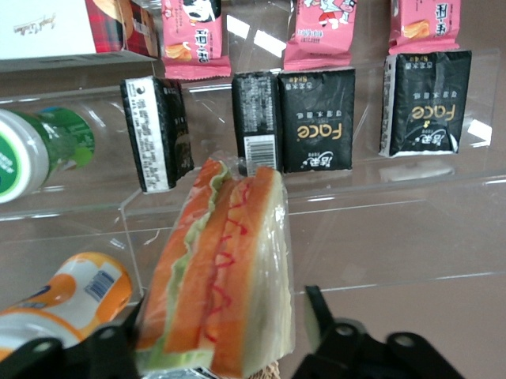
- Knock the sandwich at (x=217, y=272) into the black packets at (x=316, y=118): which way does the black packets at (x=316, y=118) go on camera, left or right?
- Right.
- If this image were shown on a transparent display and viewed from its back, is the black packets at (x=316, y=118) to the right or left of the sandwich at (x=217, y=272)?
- Left.
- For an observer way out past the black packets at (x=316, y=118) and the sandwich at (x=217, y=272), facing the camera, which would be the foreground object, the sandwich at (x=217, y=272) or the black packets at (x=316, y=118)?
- The black packets.
